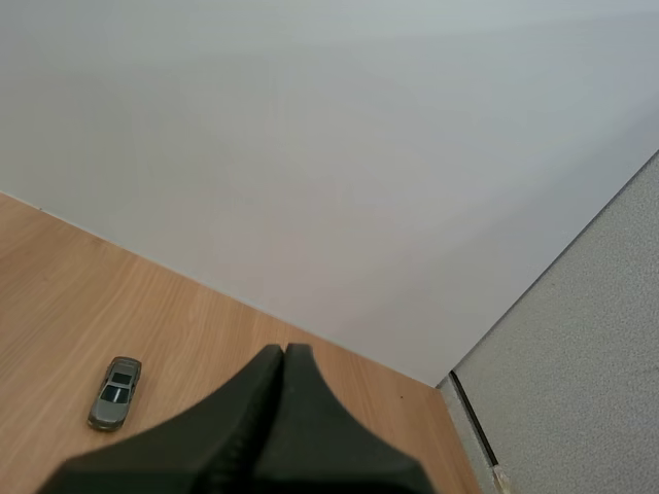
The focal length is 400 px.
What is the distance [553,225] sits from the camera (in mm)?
526

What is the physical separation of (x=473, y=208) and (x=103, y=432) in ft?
1.476

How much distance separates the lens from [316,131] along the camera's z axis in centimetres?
44.2

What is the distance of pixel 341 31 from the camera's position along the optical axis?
39.8 cm

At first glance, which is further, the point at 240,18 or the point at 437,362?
the point at 437,362

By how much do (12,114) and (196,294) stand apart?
27.0 centimetres

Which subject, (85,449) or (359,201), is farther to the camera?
(359,201)

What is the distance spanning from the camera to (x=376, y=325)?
1.878 ft

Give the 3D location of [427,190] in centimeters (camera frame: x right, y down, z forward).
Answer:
(11.6, -7.3, 48.6)

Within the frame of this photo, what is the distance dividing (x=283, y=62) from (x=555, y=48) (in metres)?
0.292

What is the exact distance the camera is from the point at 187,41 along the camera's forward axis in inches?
15.46

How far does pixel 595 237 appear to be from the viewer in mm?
525

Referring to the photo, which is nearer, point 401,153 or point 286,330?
point 401,153

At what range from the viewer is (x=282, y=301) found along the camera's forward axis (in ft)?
1.776

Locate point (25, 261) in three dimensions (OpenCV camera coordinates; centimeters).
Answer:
(-30.3, 1.1, 39.0)

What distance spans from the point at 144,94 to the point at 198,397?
0.313 meters

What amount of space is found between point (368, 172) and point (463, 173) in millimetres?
117

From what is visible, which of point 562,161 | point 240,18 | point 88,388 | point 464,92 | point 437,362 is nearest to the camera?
point 88,388

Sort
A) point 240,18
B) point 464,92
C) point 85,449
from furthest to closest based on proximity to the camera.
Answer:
1. point 464,92
2. point 240,18
3. point 85,449

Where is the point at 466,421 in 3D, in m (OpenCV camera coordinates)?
(0.194, 0.245, 0.570)

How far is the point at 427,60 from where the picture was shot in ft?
1.373

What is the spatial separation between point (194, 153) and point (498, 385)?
50.4cm

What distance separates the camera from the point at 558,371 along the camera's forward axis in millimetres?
496
